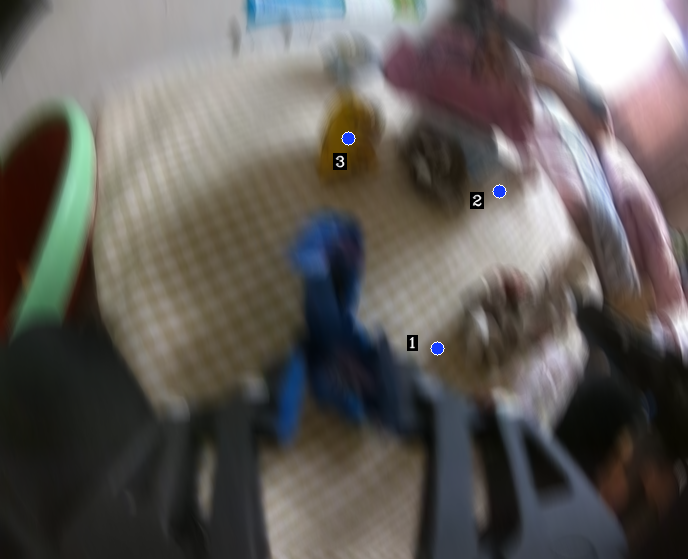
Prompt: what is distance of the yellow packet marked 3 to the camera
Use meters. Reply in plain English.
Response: The range from the camera to the yellow packet marked 3 is 0.161 m.

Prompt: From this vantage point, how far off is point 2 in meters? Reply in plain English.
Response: Judging by eye, point 2 is 0.244 m from the camera.

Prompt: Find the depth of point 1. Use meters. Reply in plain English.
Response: Point 1 has a depth from the camera of 0.157 m.

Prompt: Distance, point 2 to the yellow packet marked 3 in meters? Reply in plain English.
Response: The distance of point 2 from the yellow packet marked 3 is about 0.187 m.

